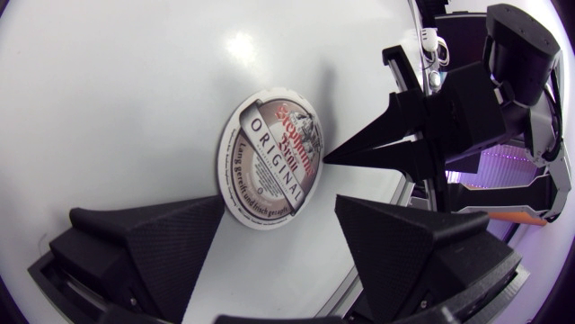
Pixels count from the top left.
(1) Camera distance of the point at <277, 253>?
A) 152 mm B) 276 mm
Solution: A)
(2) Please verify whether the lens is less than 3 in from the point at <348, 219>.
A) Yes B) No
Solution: B)
